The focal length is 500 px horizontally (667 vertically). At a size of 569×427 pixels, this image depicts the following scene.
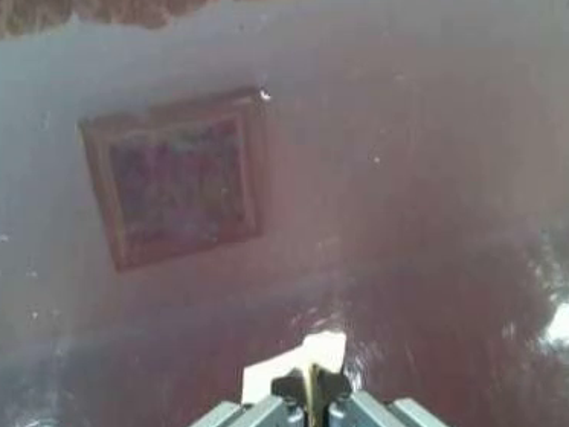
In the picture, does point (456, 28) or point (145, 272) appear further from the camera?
point (456, 28)

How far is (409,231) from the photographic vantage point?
1.004ft

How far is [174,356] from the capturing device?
24.8cm

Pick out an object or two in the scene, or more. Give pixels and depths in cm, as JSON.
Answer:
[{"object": "table", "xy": [423, 156], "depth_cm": 36.0}]

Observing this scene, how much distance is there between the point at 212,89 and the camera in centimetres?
44.5

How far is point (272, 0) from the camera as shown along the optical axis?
0.579 metres

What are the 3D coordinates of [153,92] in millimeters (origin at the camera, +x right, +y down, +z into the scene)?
(-119, -82, 449)

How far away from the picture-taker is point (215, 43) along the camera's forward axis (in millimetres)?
507

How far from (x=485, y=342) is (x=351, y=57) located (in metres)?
0.280

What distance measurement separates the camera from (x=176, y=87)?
45.2 cm

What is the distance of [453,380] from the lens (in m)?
0.232

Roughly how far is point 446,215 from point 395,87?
14.3 centimetres

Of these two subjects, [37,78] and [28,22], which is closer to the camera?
[37,78]

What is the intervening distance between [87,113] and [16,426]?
25.0 centimetres

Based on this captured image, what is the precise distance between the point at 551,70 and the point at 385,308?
280mm

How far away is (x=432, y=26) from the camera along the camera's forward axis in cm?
51.1

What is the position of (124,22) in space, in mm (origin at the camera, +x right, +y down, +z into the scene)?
(-182, -163, 561)

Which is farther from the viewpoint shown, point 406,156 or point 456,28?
point 456,28
